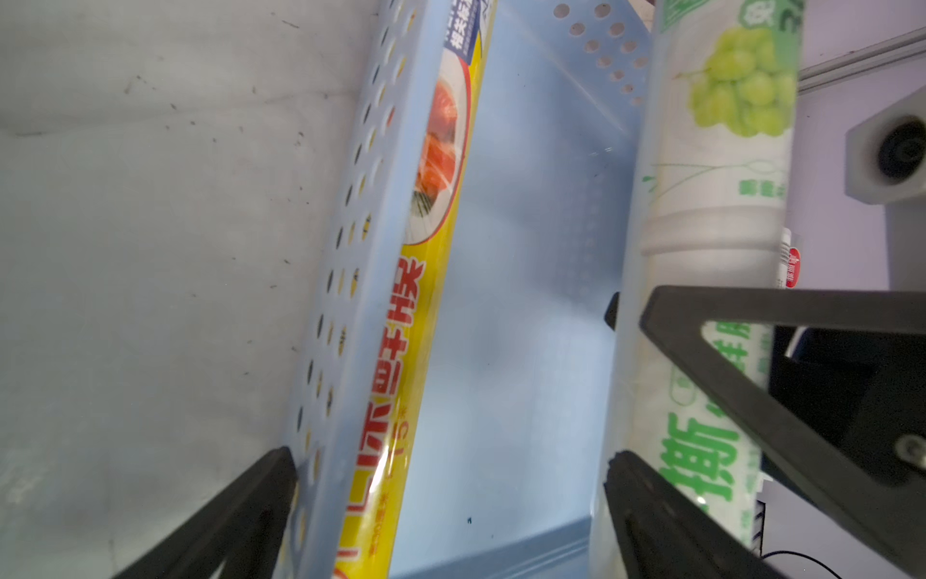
> Can the camera see the yellow plastic wrap roll right now? (Y/N)
Y
